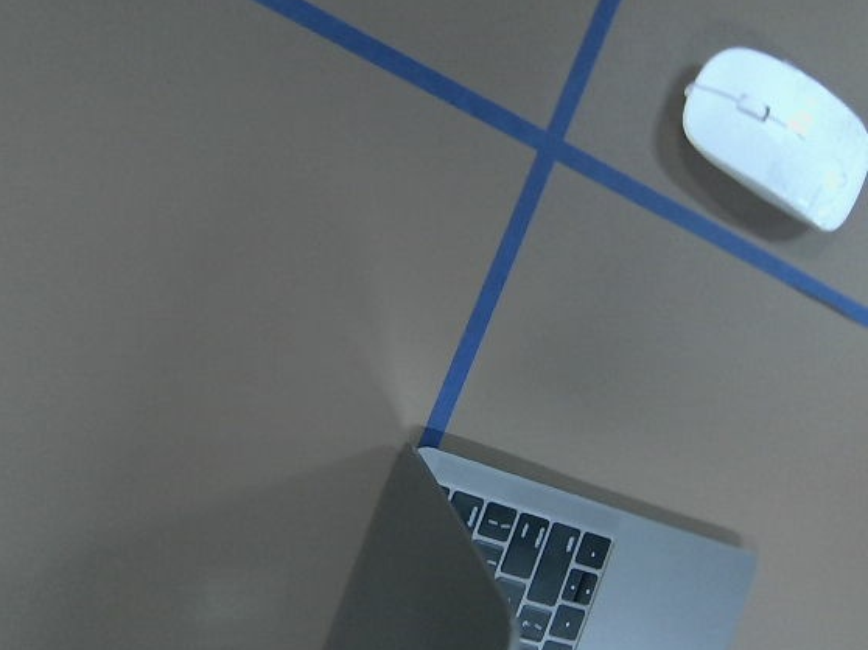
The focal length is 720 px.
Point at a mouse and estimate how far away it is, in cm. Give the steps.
Location: (759, 118)
Opposite edges: (744, 185), (815, 82)
Size in the image = √((815 - 744)² + (185 - 82)²) = 125 px
Actual size ≈ 5.9 cm
Distance from the camera = focal length · actual size / size in the image = 720 · 5.9 / 125 = 34.0 cm
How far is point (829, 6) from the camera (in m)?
0.37
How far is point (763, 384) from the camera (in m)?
0.38
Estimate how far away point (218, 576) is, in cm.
31.4
